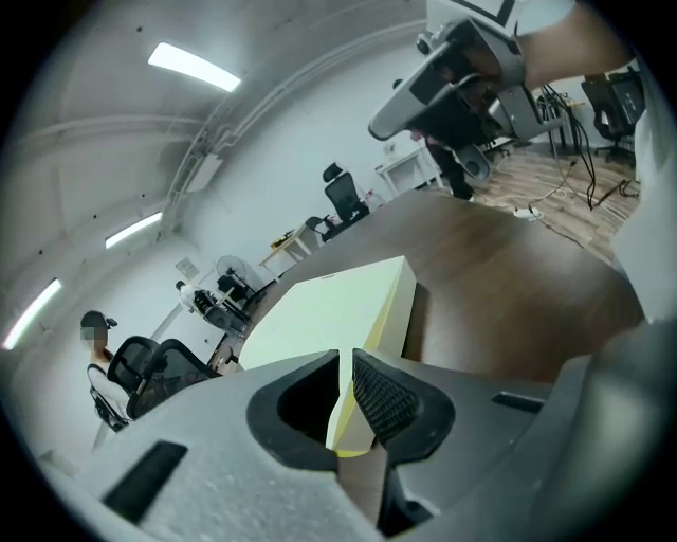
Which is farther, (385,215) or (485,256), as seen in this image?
(385,215)

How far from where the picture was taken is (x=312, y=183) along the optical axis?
9.159 ft

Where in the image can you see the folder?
(328, 313)

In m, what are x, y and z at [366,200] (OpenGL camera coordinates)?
(0.377, 1.213, -2.606)

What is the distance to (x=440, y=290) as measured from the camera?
0.687 ft

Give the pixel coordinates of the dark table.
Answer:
(498, 285)

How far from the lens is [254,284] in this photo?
162.18 inches

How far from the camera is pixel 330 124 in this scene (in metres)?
2.197

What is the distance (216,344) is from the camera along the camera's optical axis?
10.053 feet

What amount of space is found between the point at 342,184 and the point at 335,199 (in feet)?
0.814

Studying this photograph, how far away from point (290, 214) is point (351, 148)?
1.743m

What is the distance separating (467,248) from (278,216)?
350.0cm

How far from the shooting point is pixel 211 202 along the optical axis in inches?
113.47

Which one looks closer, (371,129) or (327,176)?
(371,129)

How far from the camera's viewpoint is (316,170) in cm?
266.2

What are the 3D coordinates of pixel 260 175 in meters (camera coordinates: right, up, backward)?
(-1.652, 1.889, -2.662)

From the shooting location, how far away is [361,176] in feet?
8.880

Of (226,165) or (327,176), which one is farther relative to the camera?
(226,165)

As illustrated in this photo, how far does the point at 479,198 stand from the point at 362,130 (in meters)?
2.202
